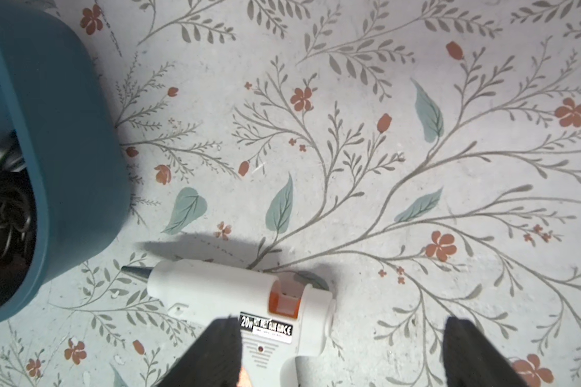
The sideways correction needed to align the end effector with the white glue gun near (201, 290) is 0.08m to the left.
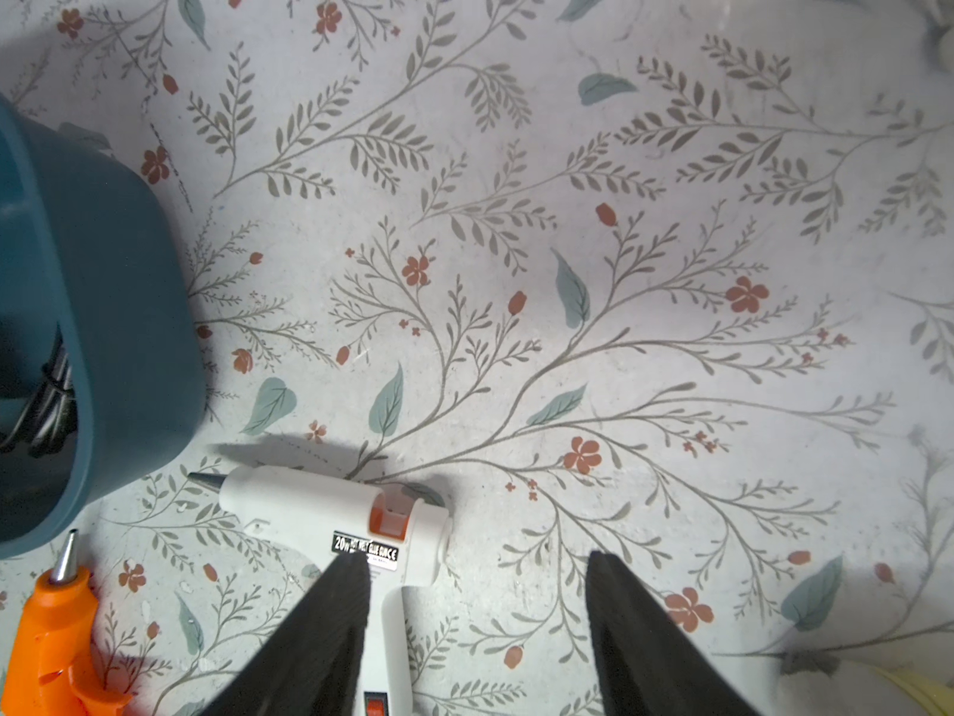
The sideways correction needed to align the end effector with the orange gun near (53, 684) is 0.22m to the left.
